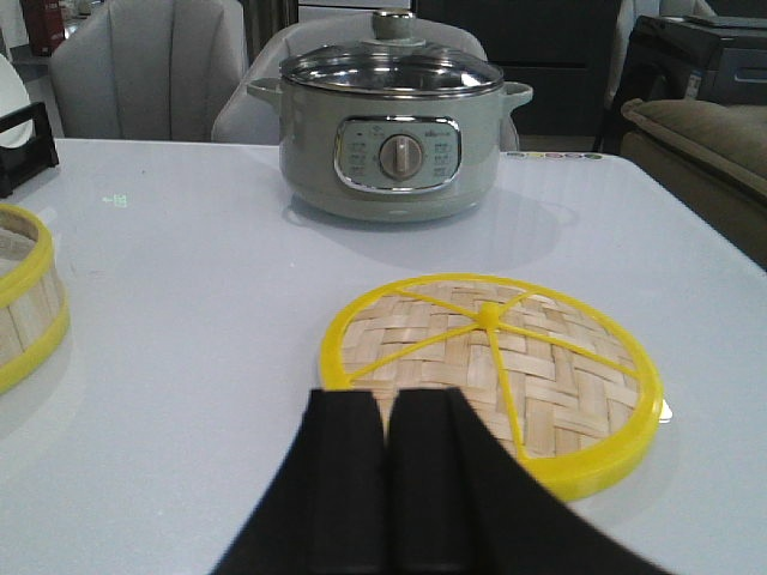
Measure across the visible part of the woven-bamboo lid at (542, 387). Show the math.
True size ≈ 21.4 cm
Opposite edges: (351, 304), (652, 435)
Size in the image = sqrt((652 - 351)^2 + (435 - 304)^2) = 328 px
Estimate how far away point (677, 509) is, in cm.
31.2
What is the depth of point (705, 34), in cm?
166.3
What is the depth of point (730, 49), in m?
1.599
